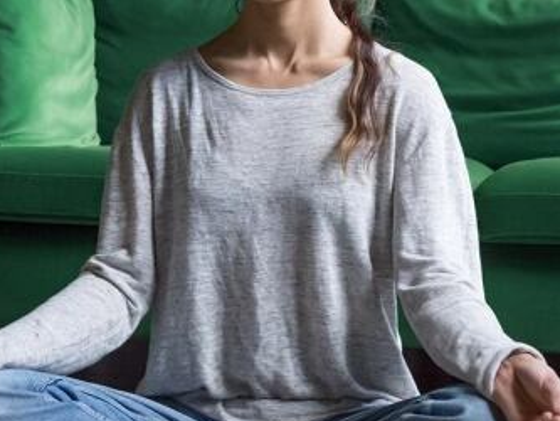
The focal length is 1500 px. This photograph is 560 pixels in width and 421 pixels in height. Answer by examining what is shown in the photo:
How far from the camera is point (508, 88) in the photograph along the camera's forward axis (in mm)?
2905

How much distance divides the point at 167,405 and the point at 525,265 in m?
0.92

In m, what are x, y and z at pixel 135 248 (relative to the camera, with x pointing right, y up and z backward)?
(-0.16, -0.04, -1.65)

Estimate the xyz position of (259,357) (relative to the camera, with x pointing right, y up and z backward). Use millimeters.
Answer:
(-22, -158, -1615)

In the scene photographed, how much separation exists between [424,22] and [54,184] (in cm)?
84

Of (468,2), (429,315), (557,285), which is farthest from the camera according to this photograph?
(468,2)

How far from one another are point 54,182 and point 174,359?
0.96 metres

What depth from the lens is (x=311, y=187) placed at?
1.60 m

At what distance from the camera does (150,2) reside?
9.98ft

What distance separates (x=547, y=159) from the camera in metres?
2.64

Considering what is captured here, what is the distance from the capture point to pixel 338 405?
1.63 m

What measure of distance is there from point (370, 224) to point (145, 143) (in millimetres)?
271

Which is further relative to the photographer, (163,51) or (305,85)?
(163,51)

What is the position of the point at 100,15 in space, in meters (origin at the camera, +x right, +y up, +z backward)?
(-0.37, 0.40, -3.07)

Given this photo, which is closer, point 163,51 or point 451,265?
point 451,265

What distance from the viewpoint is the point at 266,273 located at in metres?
1.61

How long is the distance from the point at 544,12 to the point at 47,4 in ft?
3.14

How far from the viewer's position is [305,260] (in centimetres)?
160

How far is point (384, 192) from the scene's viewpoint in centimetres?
161

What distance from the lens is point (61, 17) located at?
9.49 ft

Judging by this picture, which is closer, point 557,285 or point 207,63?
point 207,63

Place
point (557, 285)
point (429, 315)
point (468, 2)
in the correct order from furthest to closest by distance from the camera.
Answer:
point (468, 2), point (557, 285), point (429, 315)

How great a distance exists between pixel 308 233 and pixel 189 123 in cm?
18
